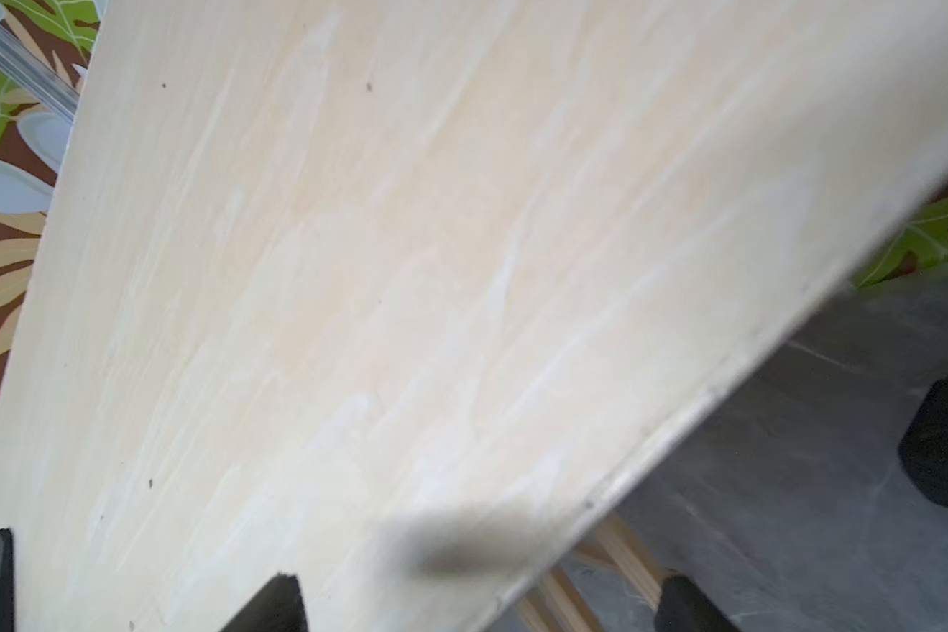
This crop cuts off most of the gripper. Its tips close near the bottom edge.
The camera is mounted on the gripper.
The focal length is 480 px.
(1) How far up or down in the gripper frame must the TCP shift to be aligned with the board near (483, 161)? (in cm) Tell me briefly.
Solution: Approximately 7 cm up.
